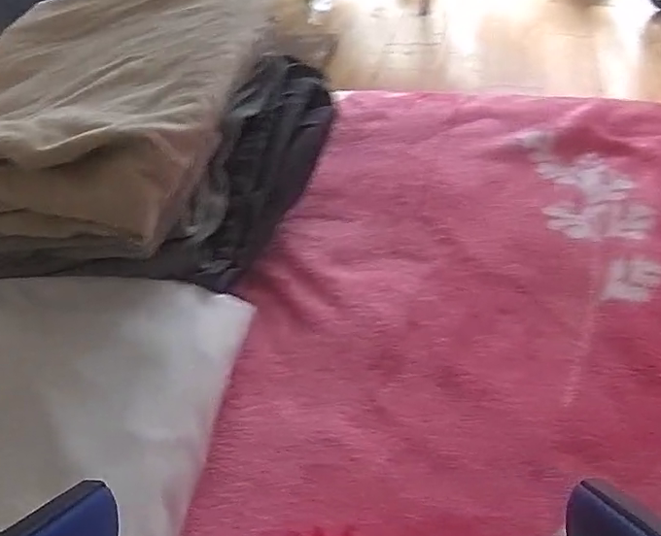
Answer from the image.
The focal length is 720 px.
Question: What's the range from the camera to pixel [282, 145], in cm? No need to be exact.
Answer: 41cm

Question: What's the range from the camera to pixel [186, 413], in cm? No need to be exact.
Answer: 31cm

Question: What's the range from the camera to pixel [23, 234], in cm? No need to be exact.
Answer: 36cm

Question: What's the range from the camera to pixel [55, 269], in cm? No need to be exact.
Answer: 37cm

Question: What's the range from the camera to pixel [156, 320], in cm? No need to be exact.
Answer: 34cm

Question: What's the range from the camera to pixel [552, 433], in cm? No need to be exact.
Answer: 31cm

